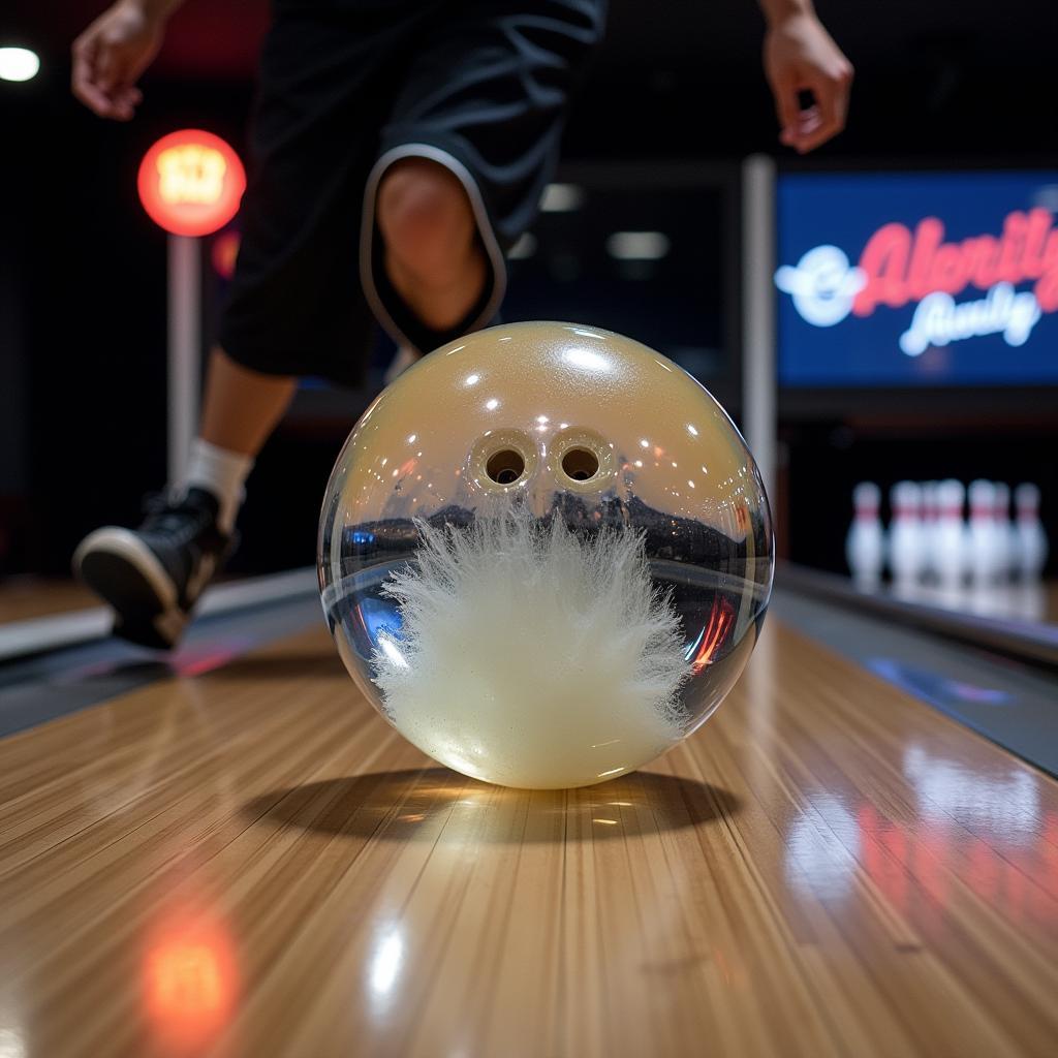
Can you tell me whether the white sock seen at x=219, y=478 or the point at x=461, y=642 is closer to the camera?
Answer: The point at x=461, y=642.
What's the range from the camera to the point at x=720, y=477?
Answer: Approximately 1.88 m.
Is the point at x=498, y=658 nearer than 0.76 m to the camera or not?
Answer: No.
From the point at x=406, y=479, how far is the white sock seen at x=219, y=478?
Answer: Approximately 1.24 m.
The point at x=406, y=479 — depth?
Answer: Approximately 1.85 m.
How much distance lies between the point at x=498, y=658 and the point at x=461, y=642, point to point?
Answer: Approximately 0.04 m.
